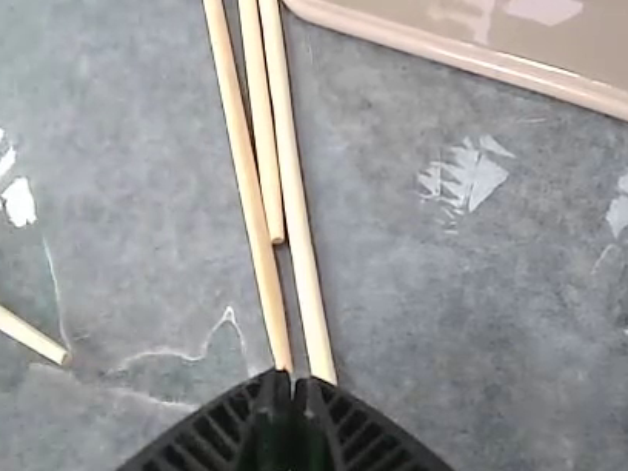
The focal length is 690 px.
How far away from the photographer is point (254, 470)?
0.371 ft

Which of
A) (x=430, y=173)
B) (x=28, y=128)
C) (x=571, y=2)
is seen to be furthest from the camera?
(x=28, y=128)

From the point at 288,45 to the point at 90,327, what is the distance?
4.00 inches

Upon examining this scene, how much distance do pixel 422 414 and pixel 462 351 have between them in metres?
0.019

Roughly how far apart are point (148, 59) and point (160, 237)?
6.2 cm

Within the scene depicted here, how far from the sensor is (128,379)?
0.606ft

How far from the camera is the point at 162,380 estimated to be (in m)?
0.183

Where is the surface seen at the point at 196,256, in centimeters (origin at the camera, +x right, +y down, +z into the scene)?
(-3.3, 0.6, 19.5)

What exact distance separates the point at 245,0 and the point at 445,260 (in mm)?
105

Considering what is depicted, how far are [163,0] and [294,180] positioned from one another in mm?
84

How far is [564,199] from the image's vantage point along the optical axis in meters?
0.181

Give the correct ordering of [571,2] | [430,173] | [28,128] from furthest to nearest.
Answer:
[28,128] → [430,173] → [571,2]

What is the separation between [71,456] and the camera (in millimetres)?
179

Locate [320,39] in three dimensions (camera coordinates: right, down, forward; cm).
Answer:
(0.2, -5.9, 21.5)

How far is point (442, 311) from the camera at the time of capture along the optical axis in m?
0.176

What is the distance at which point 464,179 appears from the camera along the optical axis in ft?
0.620

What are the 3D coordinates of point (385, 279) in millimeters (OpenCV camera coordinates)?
(19, 12, 182)

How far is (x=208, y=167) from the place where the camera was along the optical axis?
8.10 inches

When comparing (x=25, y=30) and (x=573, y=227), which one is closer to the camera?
(x=573, y=227)

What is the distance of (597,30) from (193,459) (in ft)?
0.443

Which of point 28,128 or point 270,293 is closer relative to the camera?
point 270,293

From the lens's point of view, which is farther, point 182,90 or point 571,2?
point 182,90

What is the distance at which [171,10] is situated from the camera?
0.231 metres
